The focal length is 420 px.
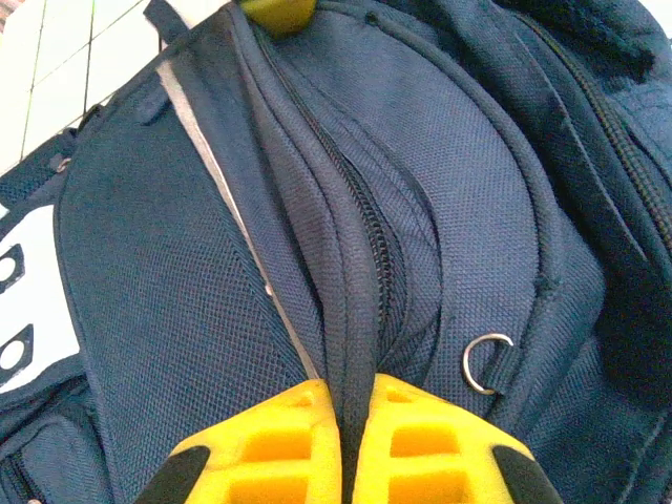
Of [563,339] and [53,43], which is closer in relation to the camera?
[563,339]

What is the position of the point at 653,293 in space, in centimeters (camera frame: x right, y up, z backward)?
(8.4, -1.0, -10.8)

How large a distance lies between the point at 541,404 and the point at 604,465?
2.8 cm

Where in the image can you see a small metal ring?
[486, 362]

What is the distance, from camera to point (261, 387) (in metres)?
0.125

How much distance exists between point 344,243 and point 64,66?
19.46 inches

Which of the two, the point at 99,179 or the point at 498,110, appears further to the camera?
the point at 99,179

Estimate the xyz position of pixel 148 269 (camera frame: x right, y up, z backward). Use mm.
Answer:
(-75, -6, -167)

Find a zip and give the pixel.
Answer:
(377, 247)

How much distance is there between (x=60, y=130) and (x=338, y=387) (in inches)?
17.49

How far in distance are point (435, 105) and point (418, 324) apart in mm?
75

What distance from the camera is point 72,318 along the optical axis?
7.02 inches

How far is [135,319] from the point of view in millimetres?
160

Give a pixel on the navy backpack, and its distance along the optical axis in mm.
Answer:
(452, 179), 125 mm

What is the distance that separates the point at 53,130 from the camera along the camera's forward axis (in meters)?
0.409

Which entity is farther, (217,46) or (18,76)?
(18,76)

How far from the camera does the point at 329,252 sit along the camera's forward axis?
3.80 inches

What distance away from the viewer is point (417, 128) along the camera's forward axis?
136 mm

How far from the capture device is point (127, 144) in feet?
0.711

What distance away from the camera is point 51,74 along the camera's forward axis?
0.451 m
